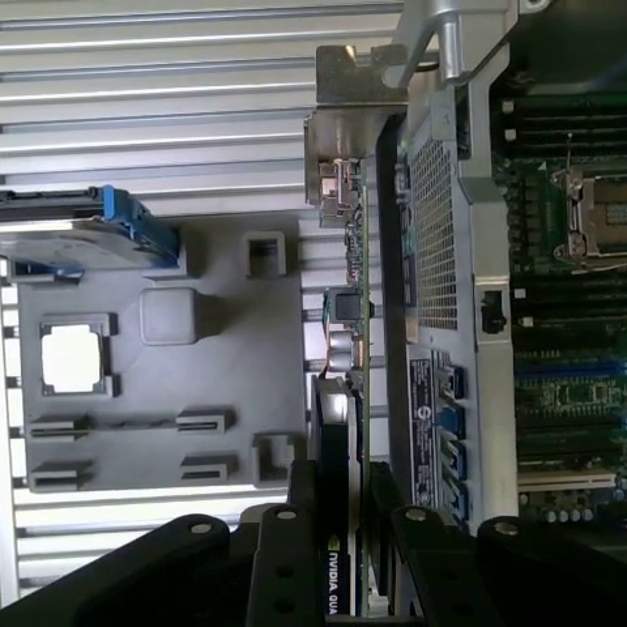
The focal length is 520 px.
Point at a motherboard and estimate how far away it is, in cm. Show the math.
Position in the image: (609, 179)
Edge pixels: (605, 95), (619, 525)
Span in pixels = sqrt((619 - 605)**2 + (525 - 95)**2) = 430 px
Physical span ~ 31.7 cm
Distance from the camera = focal length * physical span / span in pixels = 520 * 31.7 / 430 = 38.3 cm
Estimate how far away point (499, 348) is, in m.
0.235
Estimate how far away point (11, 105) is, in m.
0.401
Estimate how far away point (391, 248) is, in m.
0.382
